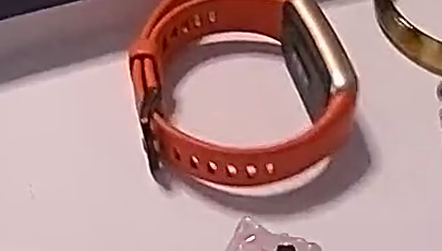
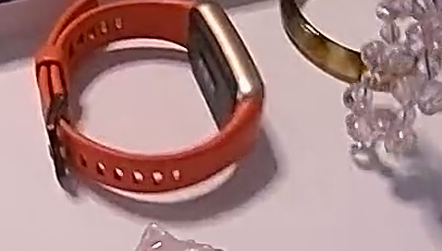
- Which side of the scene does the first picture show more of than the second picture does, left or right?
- Left.
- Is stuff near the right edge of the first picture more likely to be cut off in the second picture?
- No.
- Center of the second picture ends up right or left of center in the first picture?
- Right.
